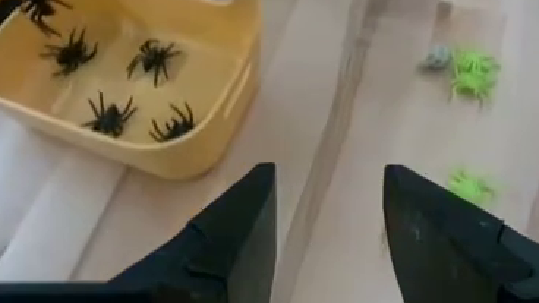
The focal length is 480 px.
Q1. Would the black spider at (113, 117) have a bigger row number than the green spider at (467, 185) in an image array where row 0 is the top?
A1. No.

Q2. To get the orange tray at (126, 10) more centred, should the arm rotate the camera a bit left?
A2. Yes.

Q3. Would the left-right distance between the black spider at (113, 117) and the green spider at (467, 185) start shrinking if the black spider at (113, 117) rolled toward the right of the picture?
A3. Yes.

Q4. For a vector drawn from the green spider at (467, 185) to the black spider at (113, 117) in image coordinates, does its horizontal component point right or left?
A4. Left.

